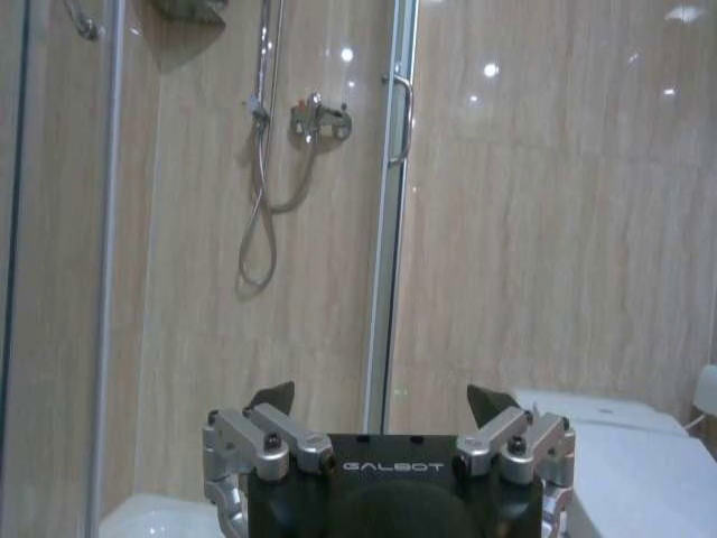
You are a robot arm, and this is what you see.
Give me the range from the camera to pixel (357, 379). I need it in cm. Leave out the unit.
117.7

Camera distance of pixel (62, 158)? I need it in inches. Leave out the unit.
34.2

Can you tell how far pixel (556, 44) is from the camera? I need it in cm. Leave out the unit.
119.8

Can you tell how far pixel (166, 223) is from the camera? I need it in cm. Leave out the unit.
119.4

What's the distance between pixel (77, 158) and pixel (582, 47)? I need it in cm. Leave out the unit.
150.5

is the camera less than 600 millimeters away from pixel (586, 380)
No.

